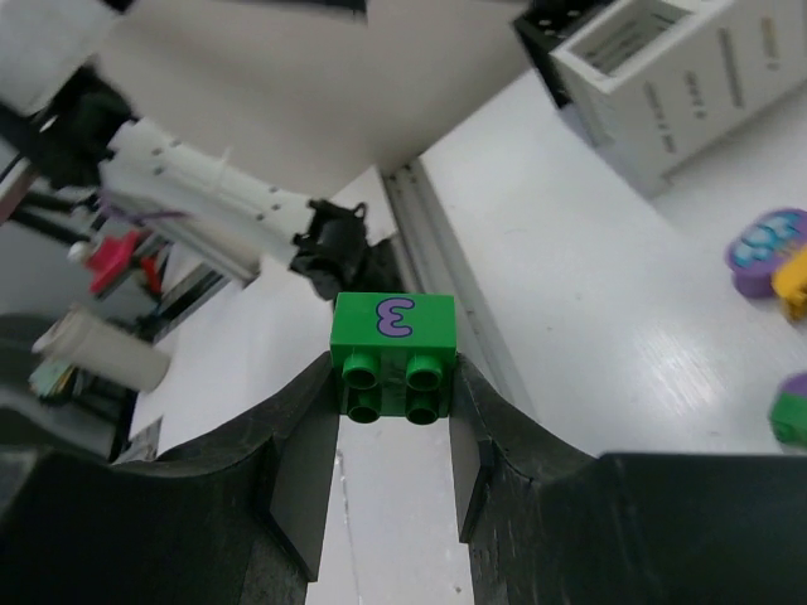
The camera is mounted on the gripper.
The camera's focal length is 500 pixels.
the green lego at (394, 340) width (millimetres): 32
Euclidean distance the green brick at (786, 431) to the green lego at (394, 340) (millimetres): 292
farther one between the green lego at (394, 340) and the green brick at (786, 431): green brick
